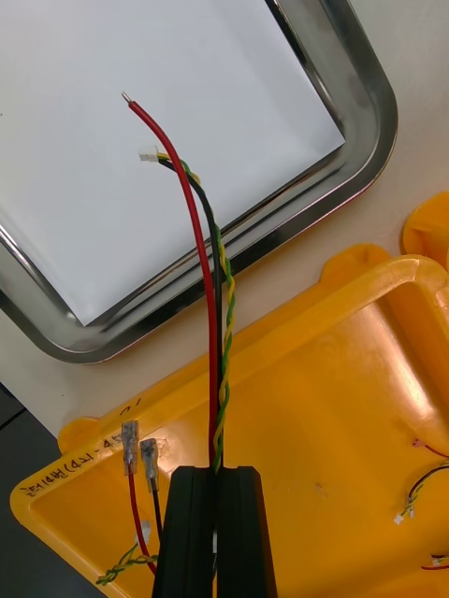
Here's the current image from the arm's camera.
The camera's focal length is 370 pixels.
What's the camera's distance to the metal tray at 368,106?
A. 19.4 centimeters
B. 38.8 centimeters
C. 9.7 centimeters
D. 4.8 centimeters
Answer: A.
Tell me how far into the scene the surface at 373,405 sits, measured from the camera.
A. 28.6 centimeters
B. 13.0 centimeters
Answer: A.
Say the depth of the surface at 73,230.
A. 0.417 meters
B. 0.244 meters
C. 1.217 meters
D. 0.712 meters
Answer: B.
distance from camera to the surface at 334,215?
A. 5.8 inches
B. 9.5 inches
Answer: B.
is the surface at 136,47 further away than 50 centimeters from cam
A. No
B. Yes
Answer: A.
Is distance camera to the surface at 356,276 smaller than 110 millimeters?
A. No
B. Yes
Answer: A.
